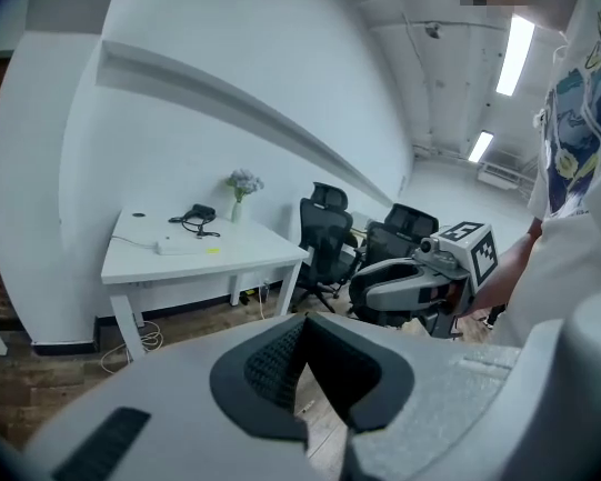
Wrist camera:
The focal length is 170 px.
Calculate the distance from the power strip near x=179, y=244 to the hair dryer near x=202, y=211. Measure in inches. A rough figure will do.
approx. 16 in
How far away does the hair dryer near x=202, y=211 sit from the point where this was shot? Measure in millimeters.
approx. 874 mm
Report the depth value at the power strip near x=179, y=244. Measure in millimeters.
approx. 537 mm
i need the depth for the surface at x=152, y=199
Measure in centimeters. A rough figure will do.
approx. 73 cm
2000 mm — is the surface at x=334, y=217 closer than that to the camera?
yes
